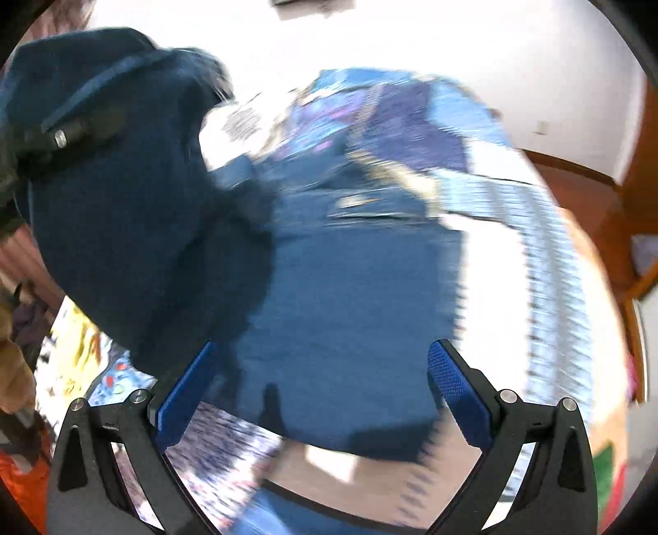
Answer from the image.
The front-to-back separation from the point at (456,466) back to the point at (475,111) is 32 centimeters.
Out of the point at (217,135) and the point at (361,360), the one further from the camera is the point at (217,135).
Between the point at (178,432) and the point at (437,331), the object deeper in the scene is the point at (437,331).
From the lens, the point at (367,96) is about 41 centimeters away.
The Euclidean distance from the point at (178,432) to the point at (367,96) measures 54 centimeters.
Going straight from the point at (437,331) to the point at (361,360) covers 6 centimeters.
